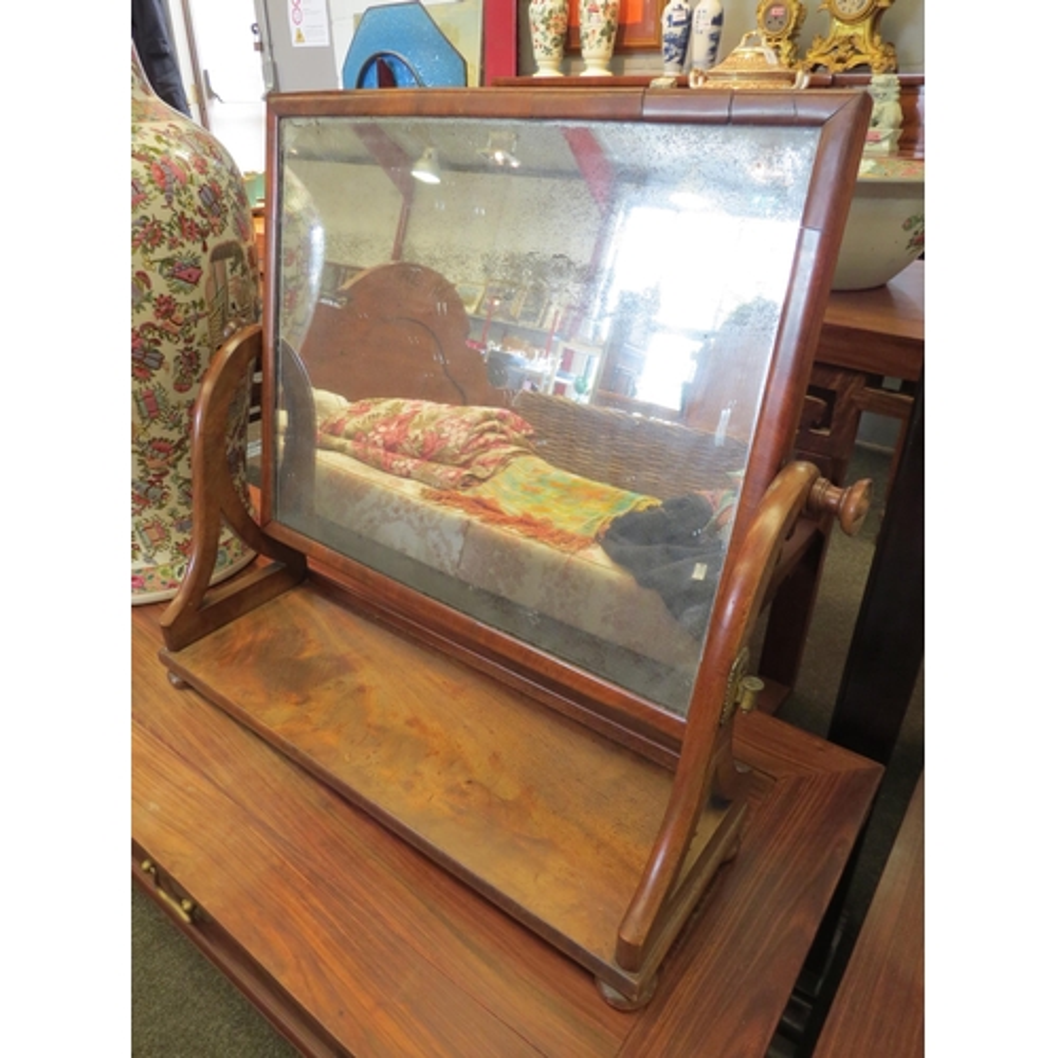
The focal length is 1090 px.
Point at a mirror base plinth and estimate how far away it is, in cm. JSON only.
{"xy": [466, 771], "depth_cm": 90.0}
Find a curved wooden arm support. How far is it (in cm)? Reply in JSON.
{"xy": [709, 739], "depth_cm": 73.6}
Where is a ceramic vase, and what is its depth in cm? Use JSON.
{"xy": [178, 324], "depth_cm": 101.1}
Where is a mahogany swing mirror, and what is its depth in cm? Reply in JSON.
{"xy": [525, 477], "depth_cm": 86.7}
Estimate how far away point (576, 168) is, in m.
0.787
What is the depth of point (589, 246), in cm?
79.3
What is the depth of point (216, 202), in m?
1.002
